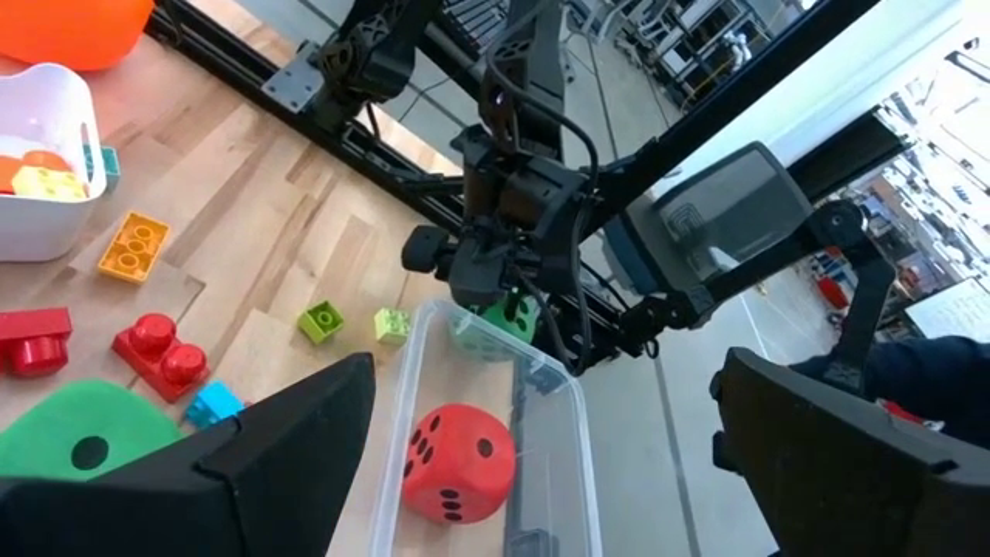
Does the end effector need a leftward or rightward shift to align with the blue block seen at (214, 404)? Confirmed: left.
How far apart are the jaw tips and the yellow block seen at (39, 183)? Distance is 0.417 metres.
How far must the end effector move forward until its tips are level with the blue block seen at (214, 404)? Close to 0.218 metres.
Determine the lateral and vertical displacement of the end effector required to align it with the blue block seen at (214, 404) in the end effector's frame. Shift 0.222 metres to the left and 0.154 metres down.
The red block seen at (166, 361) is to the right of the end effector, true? No.
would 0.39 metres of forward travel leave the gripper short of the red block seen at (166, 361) No.
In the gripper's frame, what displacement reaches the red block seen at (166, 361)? The TCP reaches the red block seen at (166, 361) after a tool-frame translation of 0.254 metres to the left, 0.122 metres down and 0.224 metres forward.
